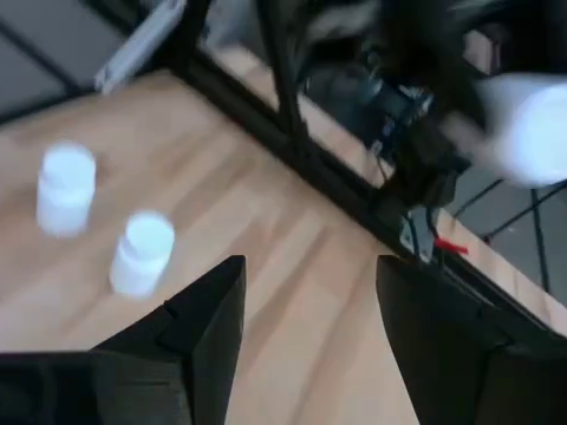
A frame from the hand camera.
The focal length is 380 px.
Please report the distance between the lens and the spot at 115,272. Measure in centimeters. 30.8 cm
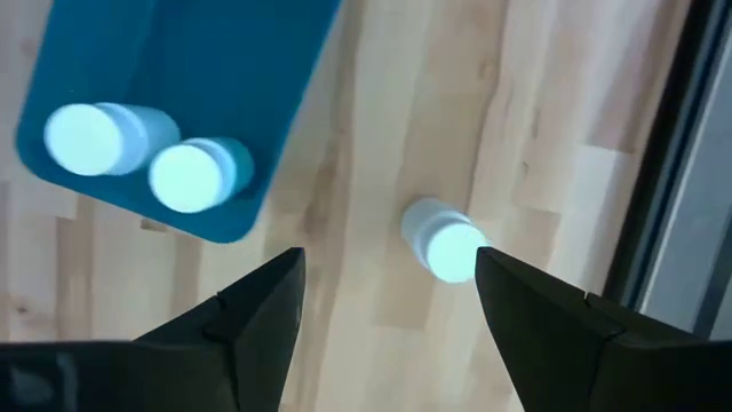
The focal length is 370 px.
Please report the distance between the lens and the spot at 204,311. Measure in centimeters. 6.9 cm
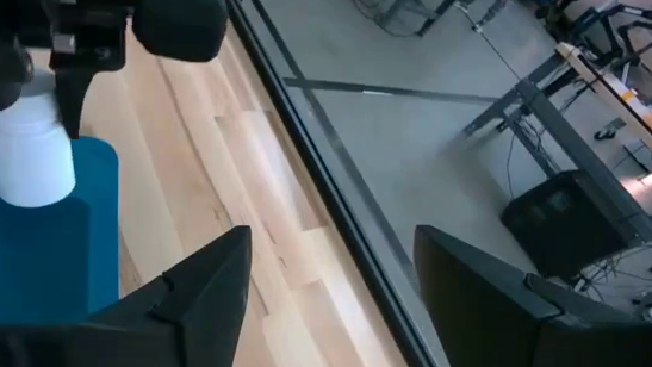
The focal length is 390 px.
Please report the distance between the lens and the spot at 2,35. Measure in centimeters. 9.4 cm
